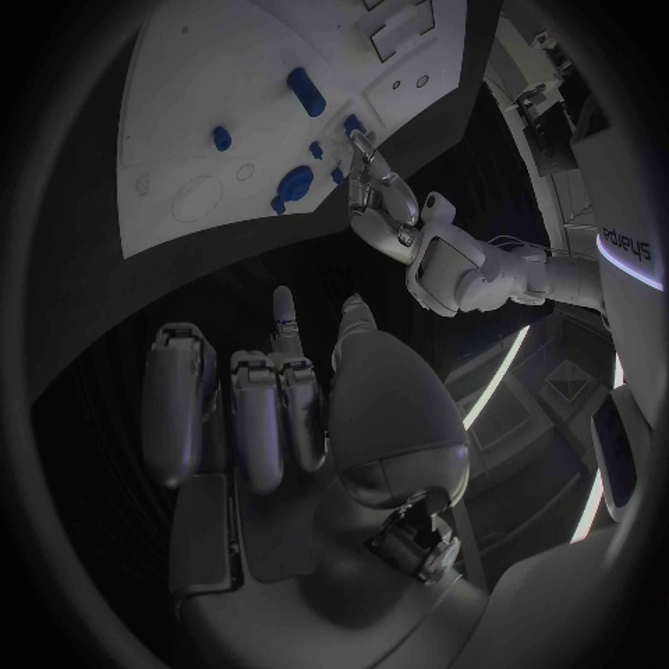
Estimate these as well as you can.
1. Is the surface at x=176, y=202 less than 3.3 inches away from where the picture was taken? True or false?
false
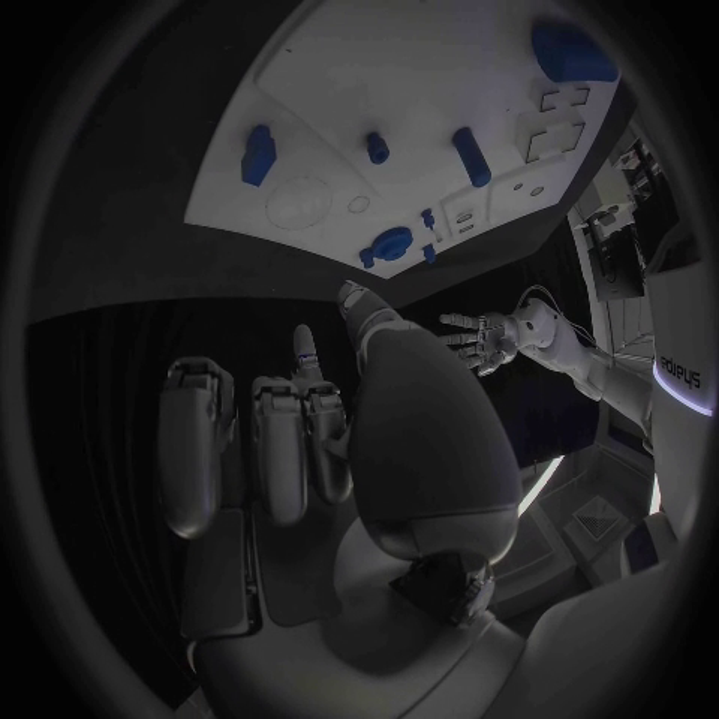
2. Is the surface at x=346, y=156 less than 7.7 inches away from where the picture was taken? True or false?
true
